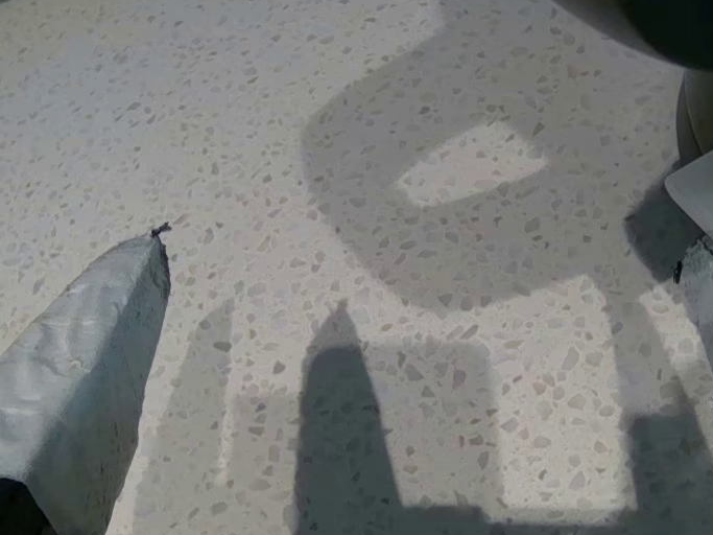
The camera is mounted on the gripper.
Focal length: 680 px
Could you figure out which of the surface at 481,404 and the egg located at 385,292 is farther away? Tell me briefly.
I can't tell, because I don't see any egg.

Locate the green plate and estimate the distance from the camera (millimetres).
I don't see any green plate in this image.

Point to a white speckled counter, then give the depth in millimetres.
118,134, 248 millimeters

